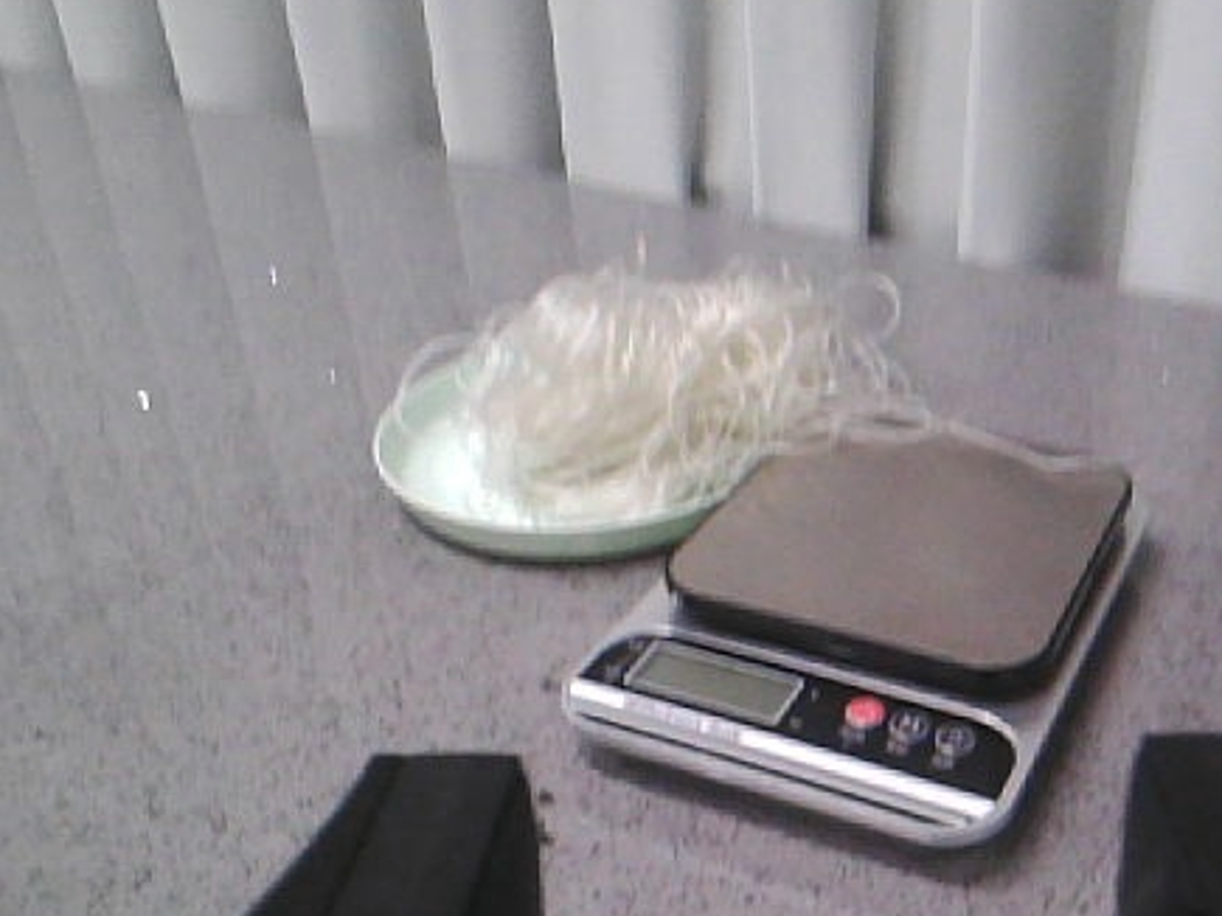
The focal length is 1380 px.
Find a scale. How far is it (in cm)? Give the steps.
Position in the image: (863, 672)
Opposite edges: (678, 551), (1083, 679)
Span in pixels = √((1083 - 678)² + (679 - 551)²) = 425 px
Actual span ≈ 14.2 cm
Depth = focal length × actual span / span in pixels = 1380 × 14.2 / 425 = 46.1 cm
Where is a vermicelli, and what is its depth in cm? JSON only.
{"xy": [644, 375], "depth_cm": 54.4}
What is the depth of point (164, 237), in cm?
86.9
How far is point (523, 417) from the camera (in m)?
0.553
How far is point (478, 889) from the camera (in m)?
0.100
